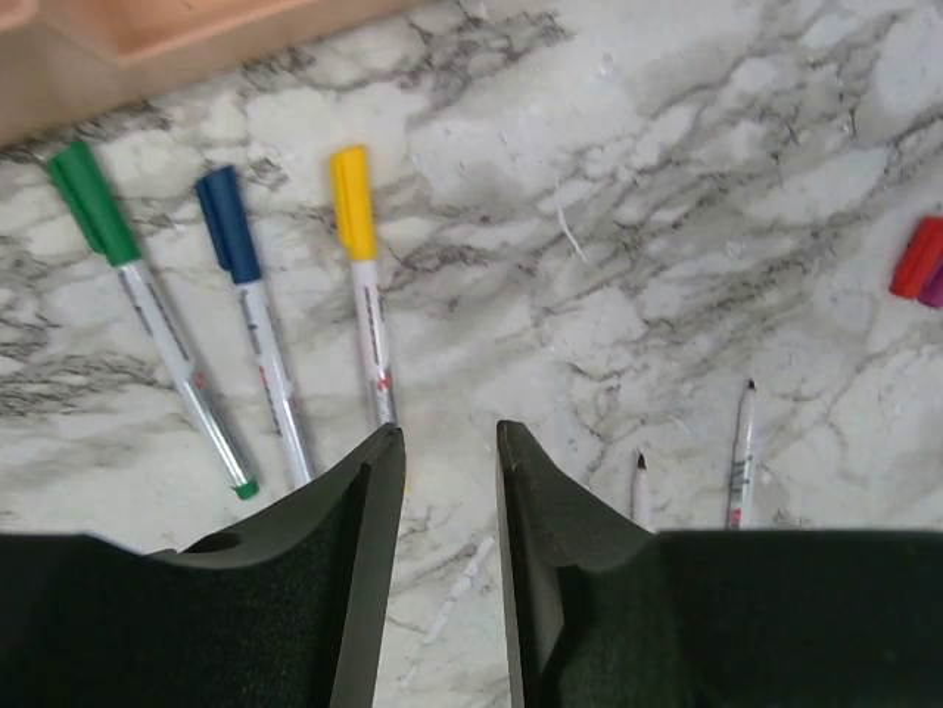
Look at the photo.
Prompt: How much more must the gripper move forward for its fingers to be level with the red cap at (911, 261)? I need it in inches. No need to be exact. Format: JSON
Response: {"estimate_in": 5}

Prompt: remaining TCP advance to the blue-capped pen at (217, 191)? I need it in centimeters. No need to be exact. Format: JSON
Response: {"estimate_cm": 9}

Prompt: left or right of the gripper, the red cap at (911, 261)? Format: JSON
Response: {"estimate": "right"}

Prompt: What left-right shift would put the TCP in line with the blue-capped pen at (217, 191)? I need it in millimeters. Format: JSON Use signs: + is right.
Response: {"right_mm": -82}

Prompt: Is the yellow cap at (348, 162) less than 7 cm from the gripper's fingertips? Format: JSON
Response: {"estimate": false}

